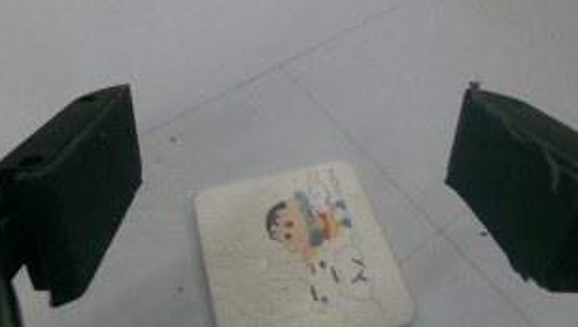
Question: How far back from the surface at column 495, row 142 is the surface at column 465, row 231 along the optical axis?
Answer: Roughly 6.0 centimetres.

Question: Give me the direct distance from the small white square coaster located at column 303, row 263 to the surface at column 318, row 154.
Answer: Roughly 4.5 centimetres.

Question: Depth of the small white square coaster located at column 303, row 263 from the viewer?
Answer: Roughly 13.1 centimetres.

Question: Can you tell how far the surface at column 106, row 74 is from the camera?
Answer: Roughly 17.2 centimetres.

